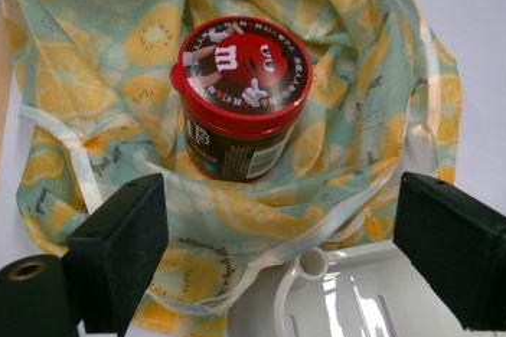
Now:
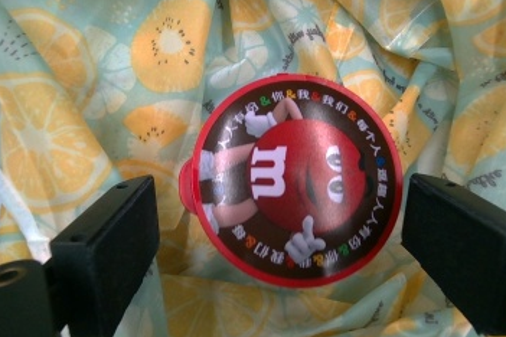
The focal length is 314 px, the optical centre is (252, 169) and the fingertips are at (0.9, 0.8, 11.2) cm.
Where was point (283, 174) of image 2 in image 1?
[235, 58]
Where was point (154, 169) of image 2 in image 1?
[147, 122]
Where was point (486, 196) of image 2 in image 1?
[377, 92]
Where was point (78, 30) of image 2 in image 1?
[87, 31]
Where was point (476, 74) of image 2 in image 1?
[365, 43]
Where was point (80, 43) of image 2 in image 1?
[88, 39]
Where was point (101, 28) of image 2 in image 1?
[103, 31]
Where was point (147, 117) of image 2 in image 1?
[139, 84]
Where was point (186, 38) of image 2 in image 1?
[165, 29]
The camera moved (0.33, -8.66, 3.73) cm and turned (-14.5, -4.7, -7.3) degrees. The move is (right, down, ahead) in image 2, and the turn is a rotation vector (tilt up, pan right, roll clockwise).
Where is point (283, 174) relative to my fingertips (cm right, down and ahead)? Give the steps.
In image 1: (235, 58)
Lens distortion: small
Without the rotation = (235, 58) rotated by (14.5, 4.7, 7.3) degrees = (282, -42)
Parallax in y = -42 - 174 = -216 px
Pixels from centre = -42 - 169 = -211 px
Depth = (focal length · move down - pixels from centre · move ahead) / parallax = (314 · (-8.66) - (-211) · 3.73) / (-216) = (-2719.24 - (-787.03)) / (-216) = -1932.21 / (-216) = 8.9 cm
Right of the camera = (x - centre x) · depth / focal length = (283 - 252) · 8.9 / 314 = 0.9 cm
Down from the camera = (y - centre y) · depth / focal length = (174 - 169) · 8.9 / 314 = 0.1 cm
Offset = (right, down, depth) - fingertips = (0.9, 0.1, 8.9) - (0.9, 0.8, 11.2) = (0.0, -0.7, -2.3) cm
Would the fingertips close on that exact spot? maybe
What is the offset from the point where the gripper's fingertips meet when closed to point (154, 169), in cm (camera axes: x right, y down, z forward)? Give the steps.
In image 1: (147, 122)
Lens distortion: small
Without the rotation = (147, 122) rotated by (14.5, 4.7, 7.3) degrees = (180, 26)
Parallax in y = 26 - 169 = -143 px
Pixels from centre = 26 - 169 = -143 px
Depth = (focal length · move down - pixels from centre · move ahead) / parallax = (314 · (-8.66) - (-143) · 3.73) / (-143) = (-2719.24 - (-533.39)) / (-143) = -2185.85 / (-143) = 15.3 cm
Right of the camera = (x - centre x) · depth / focal length = (154 - 252) · 15.3 / 314 = -4.8 cm
Down from the camera = (y - centre y) · depth / focal length = (169 - 169) · 15.3 / 314 = 0.0 cm
Offset = (right, down, depth) - fingertips = (-4.8, 0.0, 15.3) - (0.9, 0.8, 11.2) = (-5.7, -0.8, 4.1) cm
Would the fingertips close on that exact spot? no
